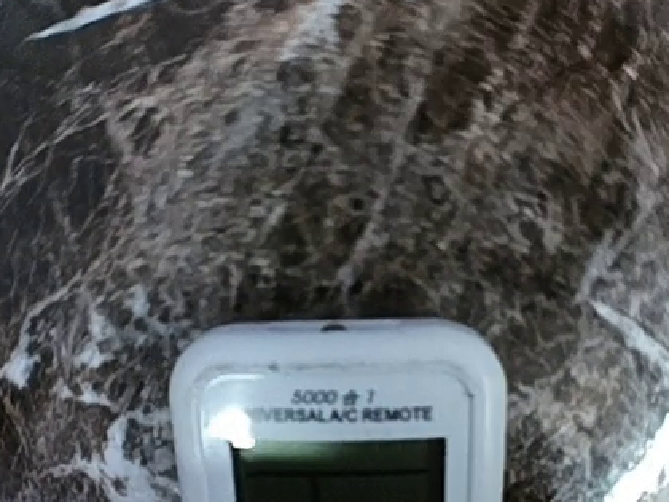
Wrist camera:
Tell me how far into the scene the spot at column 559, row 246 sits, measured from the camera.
About 9.1 centimetres
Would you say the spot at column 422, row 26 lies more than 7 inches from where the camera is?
No
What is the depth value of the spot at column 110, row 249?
About 9.7 centimetres
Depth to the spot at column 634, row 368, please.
About 9.0 centimetres
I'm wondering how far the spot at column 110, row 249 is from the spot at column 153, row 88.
About 3.1 centimetres
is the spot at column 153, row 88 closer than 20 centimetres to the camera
Yes
